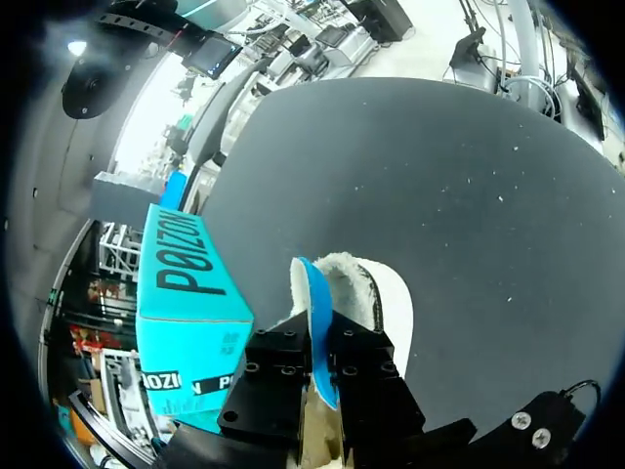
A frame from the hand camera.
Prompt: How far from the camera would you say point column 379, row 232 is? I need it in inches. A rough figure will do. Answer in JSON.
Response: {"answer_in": 7}

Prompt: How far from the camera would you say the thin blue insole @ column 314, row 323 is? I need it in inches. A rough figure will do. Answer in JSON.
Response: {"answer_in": 4}

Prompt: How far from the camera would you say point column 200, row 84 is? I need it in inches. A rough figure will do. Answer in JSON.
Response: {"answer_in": 120}

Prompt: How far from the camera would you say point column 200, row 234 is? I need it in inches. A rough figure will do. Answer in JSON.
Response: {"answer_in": 16}

